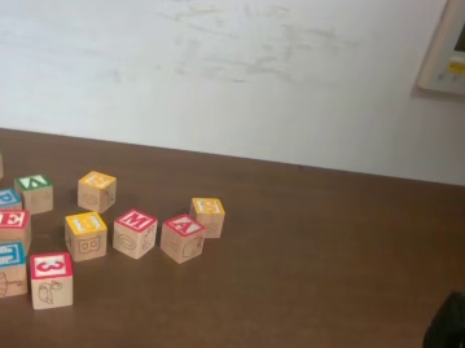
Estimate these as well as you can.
Is the cube small enough across to fit a 2.5 centimetres opening? Yes or no? No
